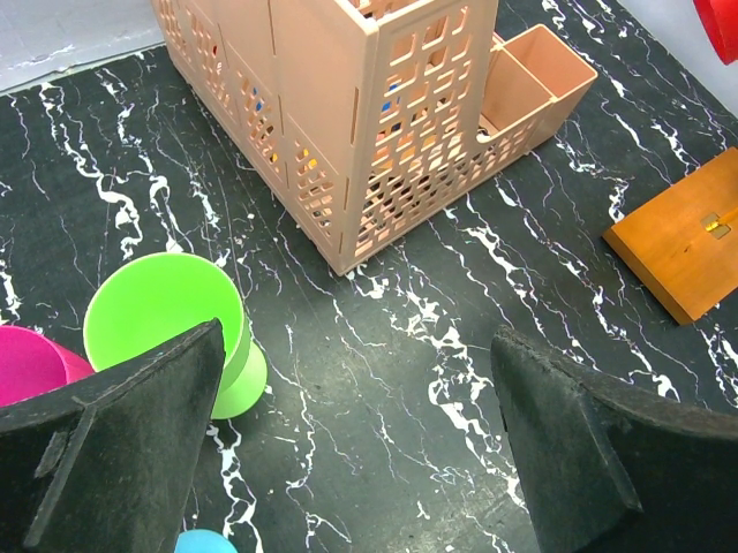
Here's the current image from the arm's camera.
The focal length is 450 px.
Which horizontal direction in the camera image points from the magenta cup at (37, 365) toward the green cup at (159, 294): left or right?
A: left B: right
B
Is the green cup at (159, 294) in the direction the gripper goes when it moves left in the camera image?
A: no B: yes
B
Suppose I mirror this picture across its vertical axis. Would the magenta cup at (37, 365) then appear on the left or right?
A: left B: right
B
